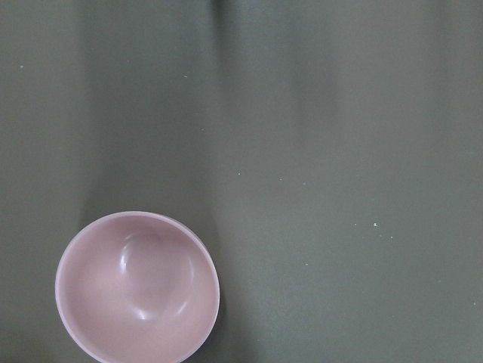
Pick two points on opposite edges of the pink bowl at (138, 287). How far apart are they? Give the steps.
Actual size ≈ 13.4 cm
Edges: (55, 287), (218, 287)
Size in the image = 218 − 55 = 163 px
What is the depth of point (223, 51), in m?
0.32
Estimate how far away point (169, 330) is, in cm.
32.4
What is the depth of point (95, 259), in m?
0.31
